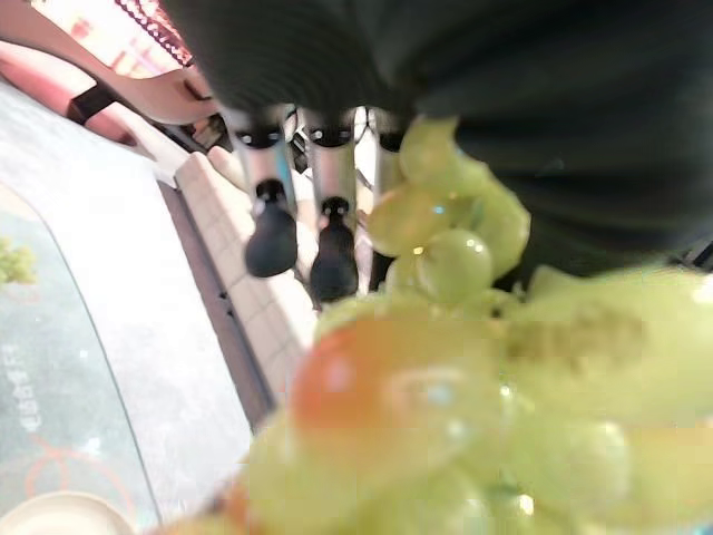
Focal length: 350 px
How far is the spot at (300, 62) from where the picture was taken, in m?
The camera is 0.056 m from the spot at (300, 62).
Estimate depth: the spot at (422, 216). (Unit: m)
Looks like 0.080 m.
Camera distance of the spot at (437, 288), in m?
The spot at (437, 288) sits about 0.074 m away.
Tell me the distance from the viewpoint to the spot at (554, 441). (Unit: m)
I'd say 0.056 m.
